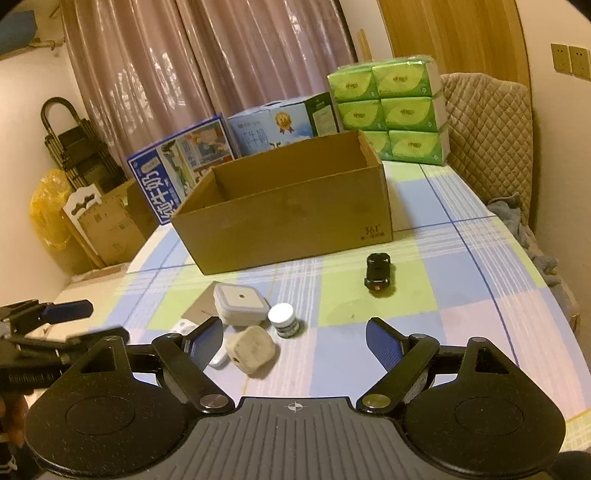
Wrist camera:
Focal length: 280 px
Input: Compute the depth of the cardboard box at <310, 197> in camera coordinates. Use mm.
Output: 371 millimetres
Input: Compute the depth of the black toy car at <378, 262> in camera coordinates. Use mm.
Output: 357 millimetres
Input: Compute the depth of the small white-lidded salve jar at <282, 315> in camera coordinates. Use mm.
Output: 316 millimetres
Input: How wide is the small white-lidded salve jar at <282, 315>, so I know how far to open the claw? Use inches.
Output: 1.1 inches
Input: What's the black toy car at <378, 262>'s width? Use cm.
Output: 3.1 centimetres
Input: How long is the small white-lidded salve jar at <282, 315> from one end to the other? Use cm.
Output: 4.3 centimetres
